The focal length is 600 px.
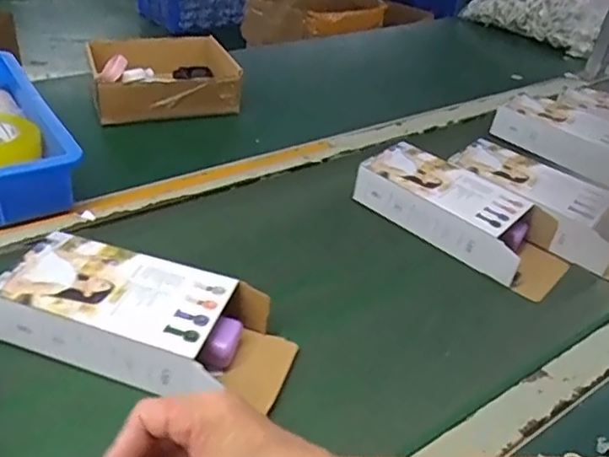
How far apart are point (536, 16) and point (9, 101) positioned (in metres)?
1.086

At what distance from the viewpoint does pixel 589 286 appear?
0.663 meters

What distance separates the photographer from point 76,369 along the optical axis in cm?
50.8

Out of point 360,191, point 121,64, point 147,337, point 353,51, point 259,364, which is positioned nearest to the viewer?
point 147,337

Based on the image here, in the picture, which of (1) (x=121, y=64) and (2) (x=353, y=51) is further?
(2) (x=353, y=51)

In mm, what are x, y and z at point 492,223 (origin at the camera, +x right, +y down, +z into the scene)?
(207, -5, 660)

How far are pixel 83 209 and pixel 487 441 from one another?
18.87 inches

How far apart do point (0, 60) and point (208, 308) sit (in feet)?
1.847

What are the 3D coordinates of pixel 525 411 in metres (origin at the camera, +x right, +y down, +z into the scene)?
(0.193, 0.160, 0.523)

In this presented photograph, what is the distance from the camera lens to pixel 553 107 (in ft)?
3.026

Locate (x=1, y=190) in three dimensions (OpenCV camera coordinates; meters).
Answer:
(-0.307, -0.038, 0.605)

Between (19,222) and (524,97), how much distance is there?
2.428 ft

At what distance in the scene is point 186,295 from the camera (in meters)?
0.523

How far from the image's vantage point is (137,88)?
82.3cm

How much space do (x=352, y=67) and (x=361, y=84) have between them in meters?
0.048

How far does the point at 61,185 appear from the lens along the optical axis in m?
0.645

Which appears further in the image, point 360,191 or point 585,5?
point 585,5

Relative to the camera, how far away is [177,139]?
0.892 meters

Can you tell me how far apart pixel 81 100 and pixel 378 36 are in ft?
2.406

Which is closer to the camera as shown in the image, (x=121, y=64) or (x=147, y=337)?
(x=147, y=337)

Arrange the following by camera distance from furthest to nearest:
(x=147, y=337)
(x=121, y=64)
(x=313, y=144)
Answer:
(x=121, y=64) > (x=313, y=144) > (x=147, y=337)

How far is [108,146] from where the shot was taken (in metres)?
0.863

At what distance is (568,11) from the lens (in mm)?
1272
